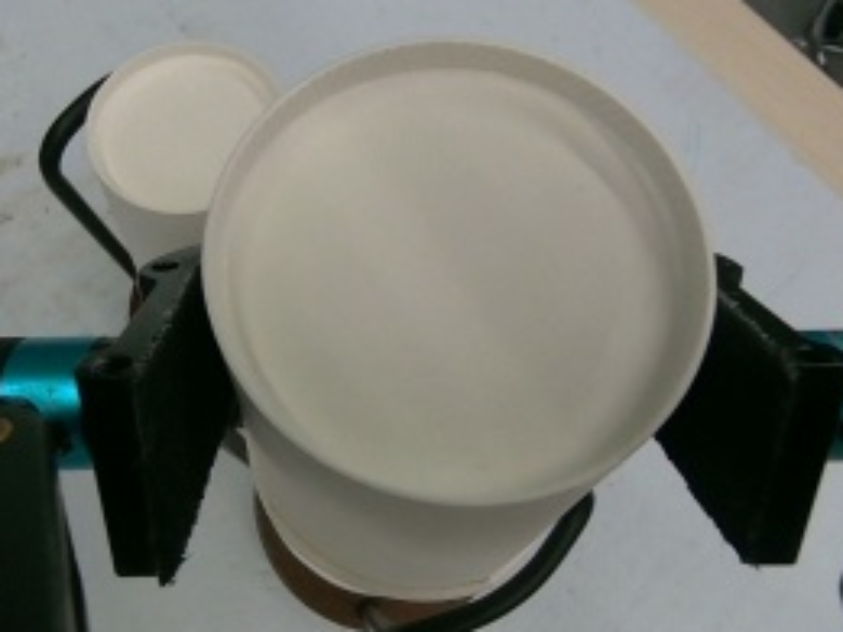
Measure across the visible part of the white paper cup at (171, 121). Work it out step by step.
Real size ≈ 5.6 cm
Opposite edges: (116, 227), (211, 46)
Size in the image = √((211 - 116)² + (227 - 46)²) = 204 px
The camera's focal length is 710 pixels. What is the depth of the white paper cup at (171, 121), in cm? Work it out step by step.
Distance = focal length · real size / size in the image = 710 · 5.6 / 204 = 19.5 cm
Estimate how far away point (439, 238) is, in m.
0.095
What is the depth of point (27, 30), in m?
0.372
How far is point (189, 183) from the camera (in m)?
0.180
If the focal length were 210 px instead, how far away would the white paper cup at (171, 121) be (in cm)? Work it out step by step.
Distance = focal length · real size / size in the image = 210 · 5.6 / 204 = 5.8 cm
